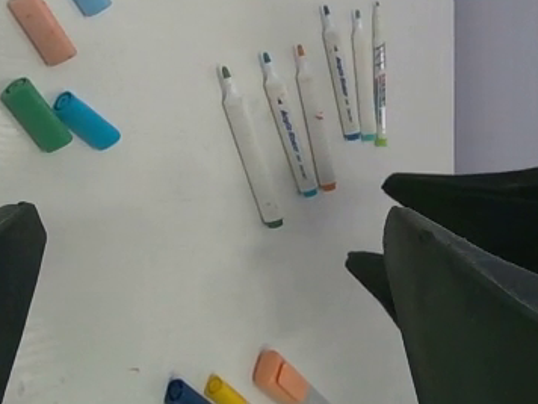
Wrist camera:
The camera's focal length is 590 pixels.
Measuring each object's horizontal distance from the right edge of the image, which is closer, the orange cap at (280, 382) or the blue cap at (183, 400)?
the orange cap
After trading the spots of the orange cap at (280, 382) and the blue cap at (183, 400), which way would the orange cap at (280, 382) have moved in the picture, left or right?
left
